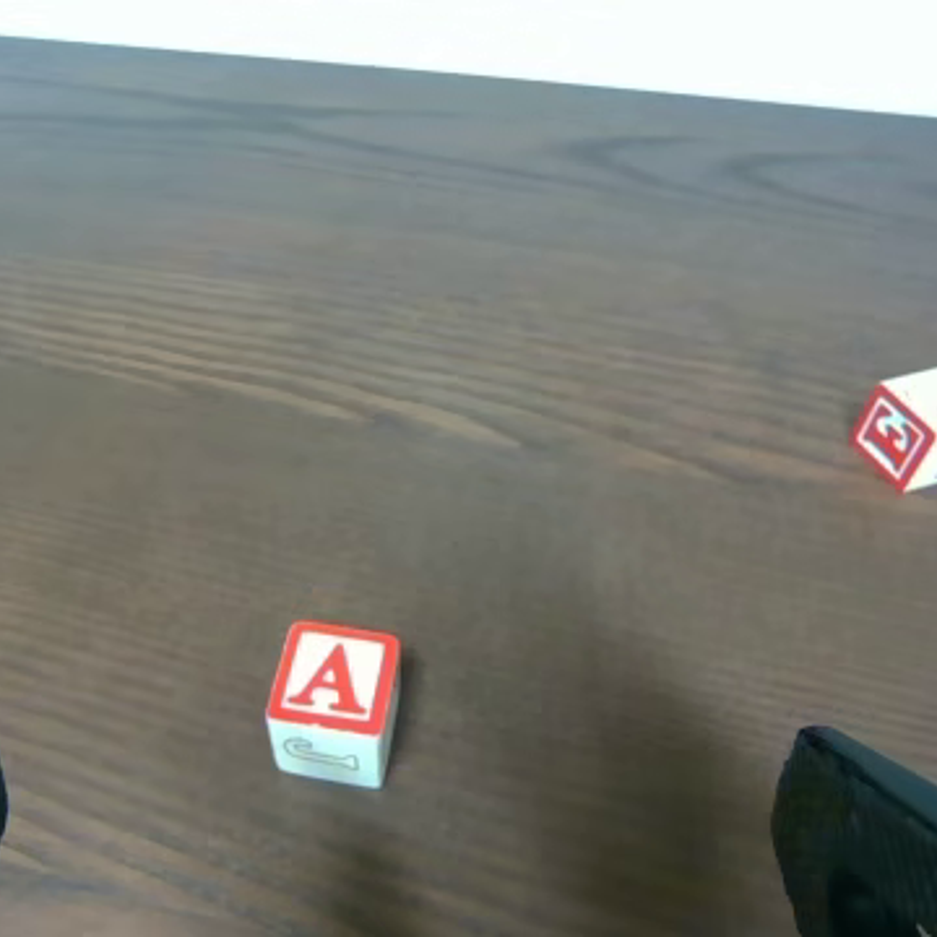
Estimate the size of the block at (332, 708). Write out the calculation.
Actual size ~ 4.1 cm
Endpoints: (319, 779), (347, 628)
Size in the image = sqrt((347 - 319)**2 + (779 - 628)**2) = 154 px
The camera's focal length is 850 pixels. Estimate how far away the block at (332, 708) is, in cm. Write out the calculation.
Distance from the camera = focal length * actual size / size in the image = 850 * 4.1 / 154 = 22.6 cm
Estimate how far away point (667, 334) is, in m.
0.367
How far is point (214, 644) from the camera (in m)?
0.262
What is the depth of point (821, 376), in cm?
34.6
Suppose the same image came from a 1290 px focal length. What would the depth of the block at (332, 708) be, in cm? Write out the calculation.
Distance from the camera = focal length * actual size / size in the image = 1290 * 4.1 / 154 = 34.3 cm
